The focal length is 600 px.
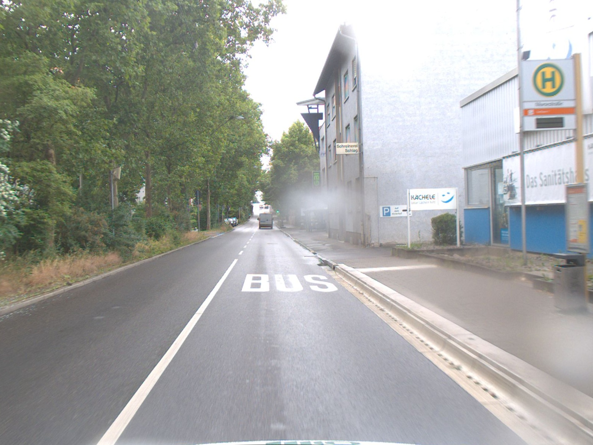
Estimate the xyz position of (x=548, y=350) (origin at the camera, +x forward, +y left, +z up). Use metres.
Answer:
(6.04, -2.51, -1.21)

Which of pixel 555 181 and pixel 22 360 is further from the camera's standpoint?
pixel 555 181

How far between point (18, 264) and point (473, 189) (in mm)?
21275

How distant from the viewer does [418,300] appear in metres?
9.89

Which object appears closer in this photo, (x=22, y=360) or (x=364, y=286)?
(x=22, y=360)

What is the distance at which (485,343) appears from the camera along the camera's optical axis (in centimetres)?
661

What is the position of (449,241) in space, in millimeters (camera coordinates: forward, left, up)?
(21981, -5587, -647)

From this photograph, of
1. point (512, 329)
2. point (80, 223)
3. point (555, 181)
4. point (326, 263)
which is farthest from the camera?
point (326, 263)

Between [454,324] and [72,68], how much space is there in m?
12.9

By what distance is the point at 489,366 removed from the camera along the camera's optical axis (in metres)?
6.03

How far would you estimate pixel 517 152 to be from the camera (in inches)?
700

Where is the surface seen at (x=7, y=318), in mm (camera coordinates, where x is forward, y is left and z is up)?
(9445, 4602, -1460)

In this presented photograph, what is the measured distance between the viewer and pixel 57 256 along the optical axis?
1464 cm

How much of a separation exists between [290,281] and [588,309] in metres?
7.53

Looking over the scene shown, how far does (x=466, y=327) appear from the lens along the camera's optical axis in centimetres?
750

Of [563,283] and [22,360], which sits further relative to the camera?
[563,283]

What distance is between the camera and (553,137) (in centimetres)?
1593

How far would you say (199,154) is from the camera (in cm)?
4414

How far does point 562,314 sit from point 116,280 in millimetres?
11069

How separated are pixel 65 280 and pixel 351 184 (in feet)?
68.6

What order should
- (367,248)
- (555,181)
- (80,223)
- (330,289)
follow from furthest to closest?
(367,248), (80,223), (555,181), (330,289)

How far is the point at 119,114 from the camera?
2294 centimetres

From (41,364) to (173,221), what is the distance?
30693 millimetres
